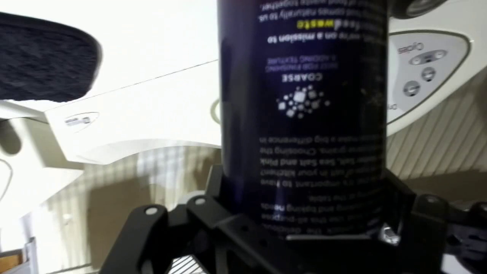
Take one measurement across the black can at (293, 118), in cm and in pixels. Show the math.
Real span ≈ 7.0 cm
Edges: (222, 118), (385, 118)
Span in pixels = 385 - 222 = 163 px
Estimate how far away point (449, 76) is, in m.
0.365
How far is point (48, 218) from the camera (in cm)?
84.3
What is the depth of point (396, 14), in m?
0.240
